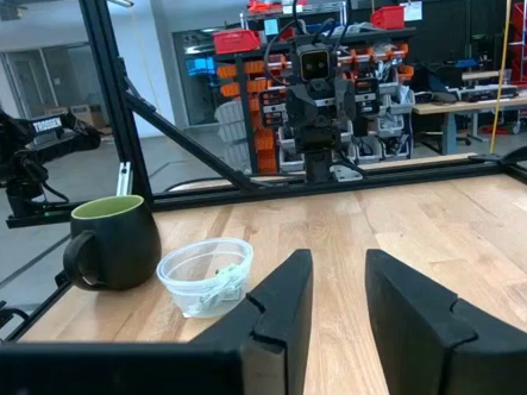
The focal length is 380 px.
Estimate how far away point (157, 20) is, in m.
4.854
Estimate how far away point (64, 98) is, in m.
4.960
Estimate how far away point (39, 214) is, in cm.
75.6
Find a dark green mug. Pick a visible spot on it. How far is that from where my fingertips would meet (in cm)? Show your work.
Where the fingertips would meet: pixel (337, 263), depth ≈ 10.9 cm
Dark green mug: pixel (111, 257), depth ≈ 44.6 cm
Ahead = object depth - fingertip depth = 44.6 - 10.9 = 33.7 cm
Right of the fingertips ≈ -23.1 cm
Down from the fingertips ≈ 5.1 cm
Distance = √(ahead² + right² + down²) = √(33.7² + (-23.1)² + 5.1²) = 41.2 cm
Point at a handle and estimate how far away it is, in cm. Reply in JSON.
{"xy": [81, 255], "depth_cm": 42.1}
